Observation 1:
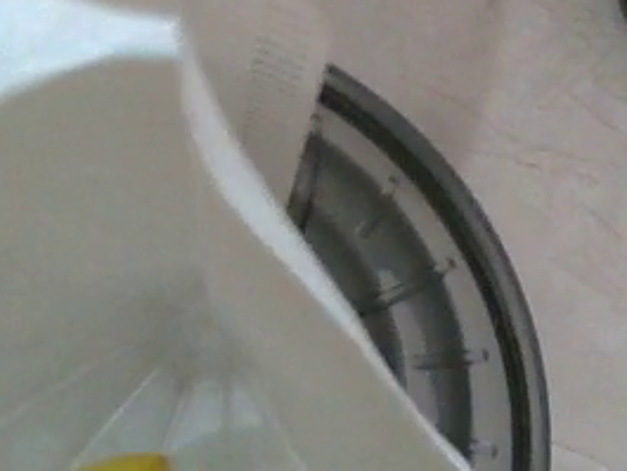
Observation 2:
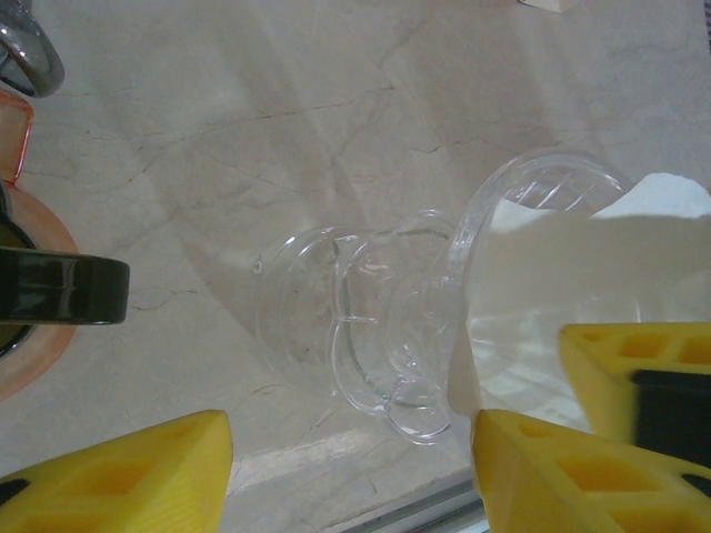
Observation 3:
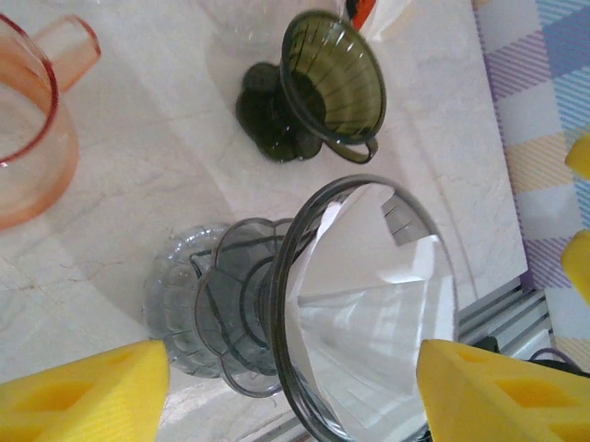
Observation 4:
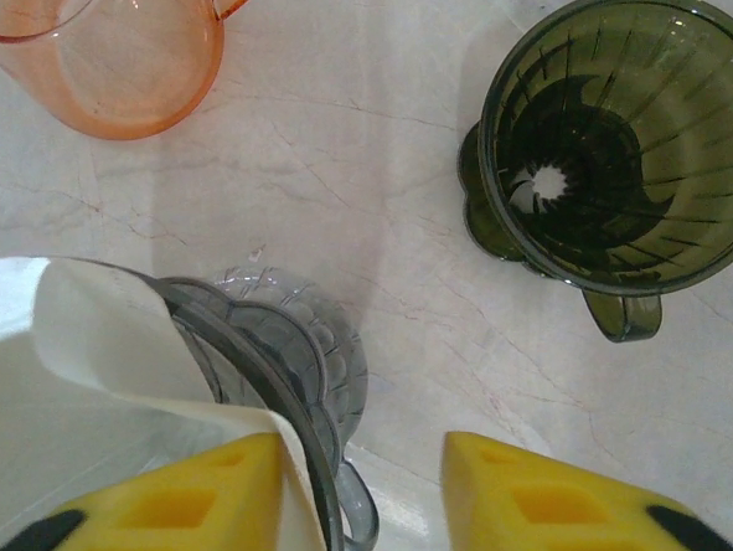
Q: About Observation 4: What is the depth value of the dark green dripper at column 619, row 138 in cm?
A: 22.0
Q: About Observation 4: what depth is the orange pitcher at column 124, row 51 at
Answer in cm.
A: 25.0
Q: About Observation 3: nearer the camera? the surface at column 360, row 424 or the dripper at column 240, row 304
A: surface at column 360, row 424
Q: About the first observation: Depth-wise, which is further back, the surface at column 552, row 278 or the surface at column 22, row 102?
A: surface at column 552, row 278
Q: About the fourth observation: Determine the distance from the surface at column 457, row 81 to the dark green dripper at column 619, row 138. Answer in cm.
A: 8.3
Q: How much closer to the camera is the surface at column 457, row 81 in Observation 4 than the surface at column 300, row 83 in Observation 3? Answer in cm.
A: 7.3
